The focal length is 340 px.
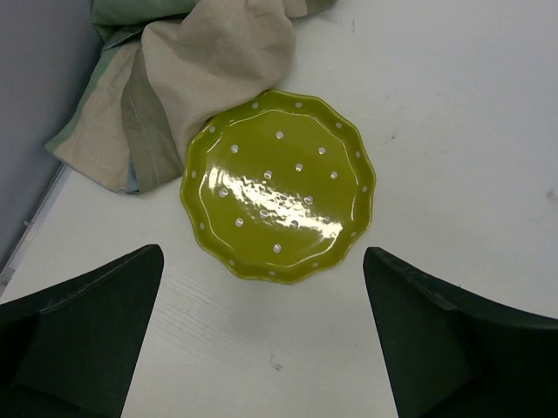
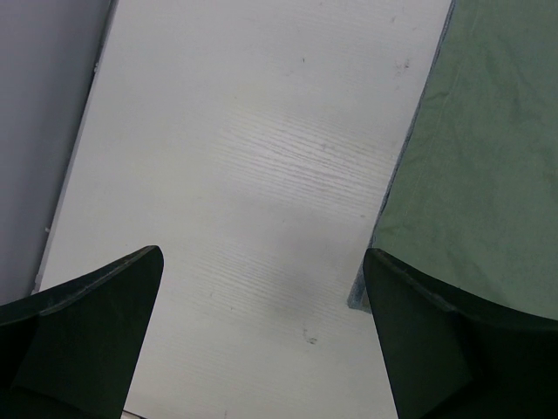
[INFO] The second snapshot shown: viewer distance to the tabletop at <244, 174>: 13 inches.
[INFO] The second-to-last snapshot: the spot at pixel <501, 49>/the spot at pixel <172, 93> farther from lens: The spot at pixel <501, 49>.
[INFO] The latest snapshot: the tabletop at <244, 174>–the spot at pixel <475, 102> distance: 9 inches.
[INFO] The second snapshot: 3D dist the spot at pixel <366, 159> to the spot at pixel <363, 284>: 5 inches.
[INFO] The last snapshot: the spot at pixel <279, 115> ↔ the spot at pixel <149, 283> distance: 9 inches.
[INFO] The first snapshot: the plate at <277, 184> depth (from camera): 14 inches.
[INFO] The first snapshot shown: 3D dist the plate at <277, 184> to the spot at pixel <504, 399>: 12 inches.
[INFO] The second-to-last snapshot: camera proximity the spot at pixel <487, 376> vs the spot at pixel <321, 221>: The spot at pixel <487, 376>.
